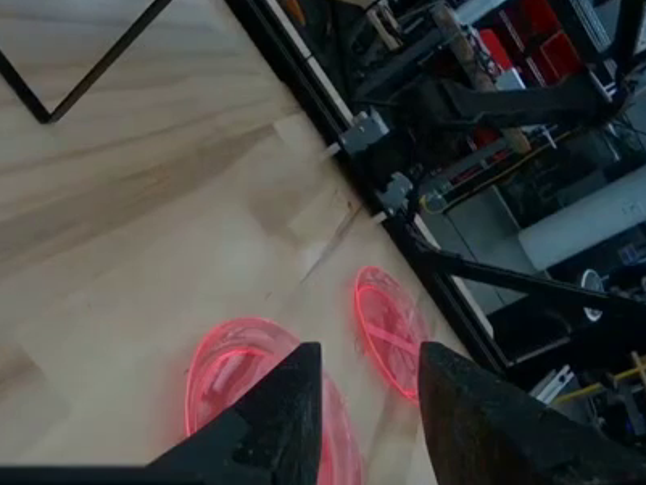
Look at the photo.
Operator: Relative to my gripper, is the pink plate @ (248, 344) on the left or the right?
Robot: Left.
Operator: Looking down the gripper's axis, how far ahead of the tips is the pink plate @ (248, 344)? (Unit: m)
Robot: 0.227 m.
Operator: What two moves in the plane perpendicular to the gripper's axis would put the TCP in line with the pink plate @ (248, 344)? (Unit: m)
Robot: 0.066 m left, 0.110 m down.
